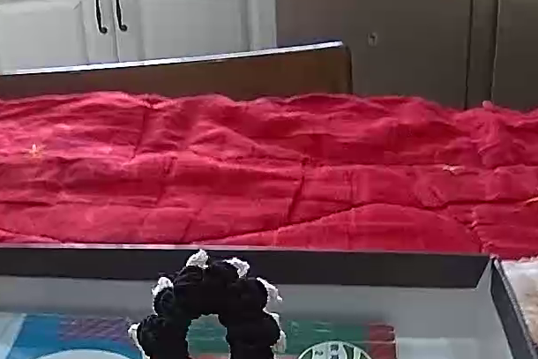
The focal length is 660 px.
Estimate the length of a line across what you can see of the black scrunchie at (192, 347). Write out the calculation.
Physical span ≈ 3.4 cm
Edge pixels: (143, 350), (274, 343)
Apparent span = √((274 − 143)² + (350 − 343)²) = 131 px
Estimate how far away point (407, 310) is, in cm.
25.7
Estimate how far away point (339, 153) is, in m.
0.43
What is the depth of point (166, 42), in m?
1.67
